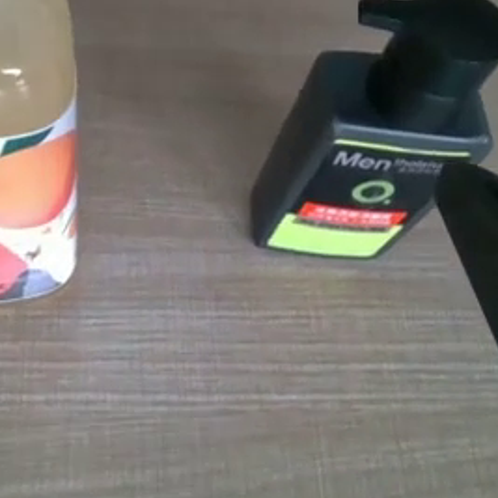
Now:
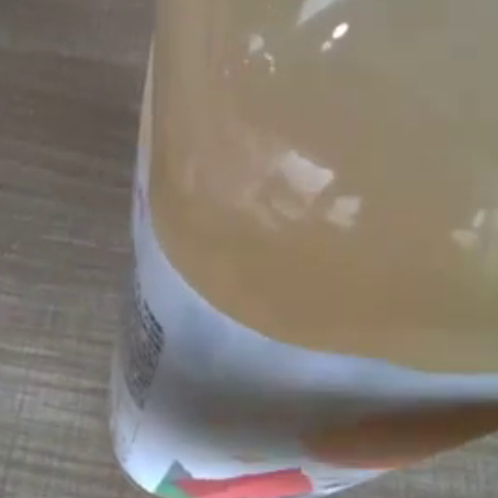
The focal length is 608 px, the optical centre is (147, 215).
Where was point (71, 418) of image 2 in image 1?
out of view
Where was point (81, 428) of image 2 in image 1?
out of view
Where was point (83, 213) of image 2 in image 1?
out of view
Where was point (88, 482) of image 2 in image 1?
out of view
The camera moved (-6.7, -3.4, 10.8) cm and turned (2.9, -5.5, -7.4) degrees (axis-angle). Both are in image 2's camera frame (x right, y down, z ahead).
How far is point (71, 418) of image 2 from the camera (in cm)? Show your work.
Match in image 1: out of view, so can't triangulate
Depth by eye ≈ 16.8 cm
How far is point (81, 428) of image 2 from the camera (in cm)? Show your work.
Match in image 1: out of view, so can't triangulate
Depth by eye ≈ 16.7 cm
